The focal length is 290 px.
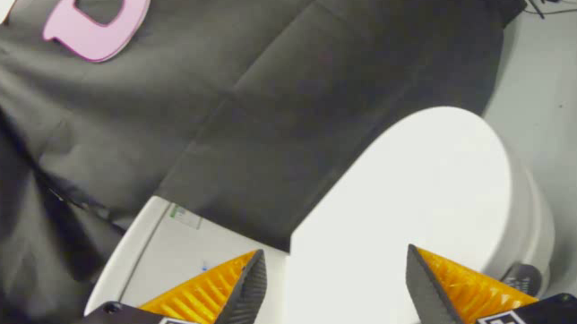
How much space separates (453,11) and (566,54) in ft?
1.356

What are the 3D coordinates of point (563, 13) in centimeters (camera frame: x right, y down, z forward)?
(98.6, -62.6, 57.3)

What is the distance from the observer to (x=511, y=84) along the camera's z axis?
0.713m

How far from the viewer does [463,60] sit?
26.80 inches

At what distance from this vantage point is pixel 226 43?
1.917ft

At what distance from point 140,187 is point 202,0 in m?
0.528

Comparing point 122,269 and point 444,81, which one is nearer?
point 122,269

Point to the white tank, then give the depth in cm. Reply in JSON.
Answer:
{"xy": [162, 251], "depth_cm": 43.1}

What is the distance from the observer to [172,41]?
0.569m

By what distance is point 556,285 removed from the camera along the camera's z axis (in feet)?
1.062

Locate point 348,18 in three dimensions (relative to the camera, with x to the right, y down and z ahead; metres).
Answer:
(0.125, -0.378, 0.587)

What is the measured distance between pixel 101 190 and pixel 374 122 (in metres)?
0.738

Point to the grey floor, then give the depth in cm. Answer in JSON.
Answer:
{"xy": [556, 103], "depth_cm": 52.0}

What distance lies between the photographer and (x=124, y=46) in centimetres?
55.2

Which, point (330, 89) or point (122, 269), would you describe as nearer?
point (122, 269)

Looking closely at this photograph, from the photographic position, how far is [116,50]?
55.2 cm

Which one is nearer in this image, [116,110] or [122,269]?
[122,269]

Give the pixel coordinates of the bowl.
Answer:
(537, 228)

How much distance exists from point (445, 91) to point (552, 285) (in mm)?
626

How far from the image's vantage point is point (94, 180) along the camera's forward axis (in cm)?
64.3
